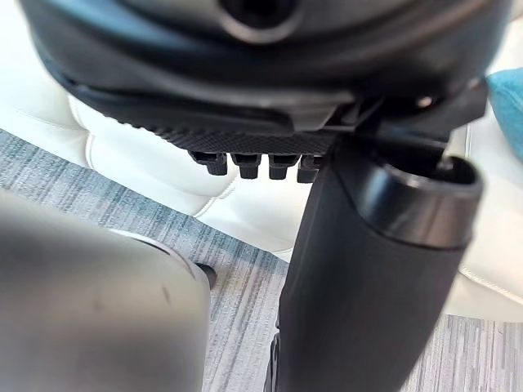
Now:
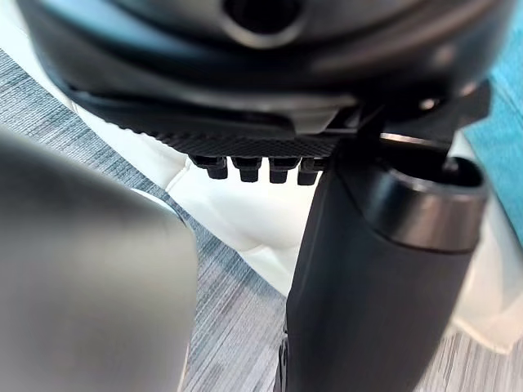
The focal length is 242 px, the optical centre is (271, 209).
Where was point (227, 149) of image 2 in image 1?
on the gripper
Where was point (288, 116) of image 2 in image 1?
on the gripper
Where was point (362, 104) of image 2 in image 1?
on the gripper
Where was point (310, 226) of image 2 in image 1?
on the gripper
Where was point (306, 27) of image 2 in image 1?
on the gripper
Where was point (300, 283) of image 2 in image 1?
on the gripper
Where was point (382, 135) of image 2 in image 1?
moved
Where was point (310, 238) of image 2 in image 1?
on the gripper
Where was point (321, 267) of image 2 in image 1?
on the gripper
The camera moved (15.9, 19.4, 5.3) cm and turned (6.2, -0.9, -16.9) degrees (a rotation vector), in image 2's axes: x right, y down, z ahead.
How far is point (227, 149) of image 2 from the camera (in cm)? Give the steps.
In image 1: it moves with the camera, so can't triangulate
Depth by eye ≈ 7.9 cm
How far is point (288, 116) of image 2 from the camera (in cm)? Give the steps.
In image 1: it moves with the camera, so can't triangulate
Depth by eye ≈ 5.2 cm
